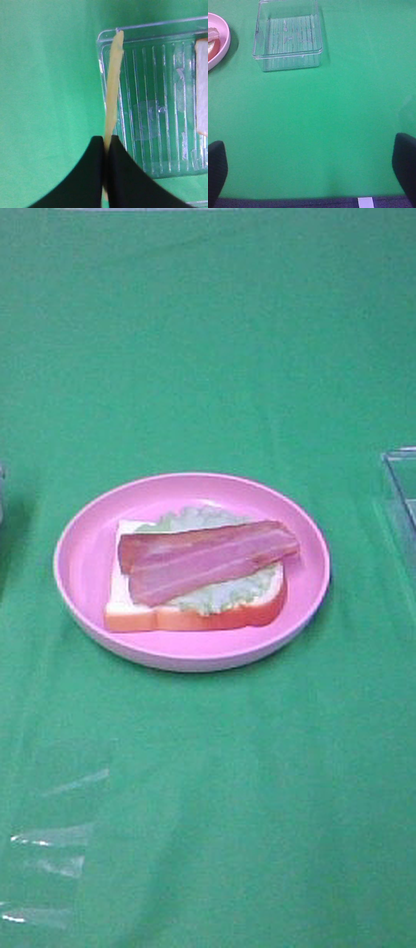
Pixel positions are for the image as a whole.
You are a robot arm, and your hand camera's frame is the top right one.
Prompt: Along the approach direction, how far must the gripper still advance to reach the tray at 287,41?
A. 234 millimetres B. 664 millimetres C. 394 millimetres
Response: C

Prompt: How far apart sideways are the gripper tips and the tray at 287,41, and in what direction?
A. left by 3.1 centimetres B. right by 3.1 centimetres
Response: A

